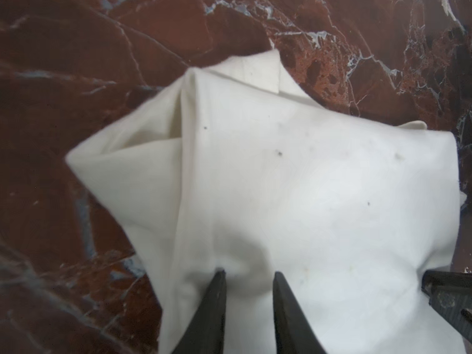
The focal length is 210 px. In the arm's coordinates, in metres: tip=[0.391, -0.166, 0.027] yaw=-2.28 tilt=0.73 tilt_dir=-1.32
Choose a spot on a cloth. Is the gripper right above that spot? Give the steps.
Cloth: pixel (238, 178)
Spot straight below the gripper: (247, 287)
Offset right in the image ≈ -0.006 m
Offset up in the image ≈ 0.045 m
Image right, in the arm's axes = (cos(yaw), sin(yaw)) = (cos(-2.28), sin(-2.28)) = (-0.651, -0.759)
Image up, in the arm's axes = (-sin(yaw), cos(yaw)) = (0.759, -0.651)
Move = offset right · image right + offset up · image up = -0.006 · (-0.651, -0.759) + 0.045 · (0.759, -0.651) = (0.038, -0.025) m
New position = tip + move = (0.391, -0.166) + (0.038, -0.025) = (0.429, -0.191) m
Length of the move = √(0.038² + (-0.025)²) = 0.045 m
Lined up (within 0.02 m)? 0.045 ≥ 0.02, so no
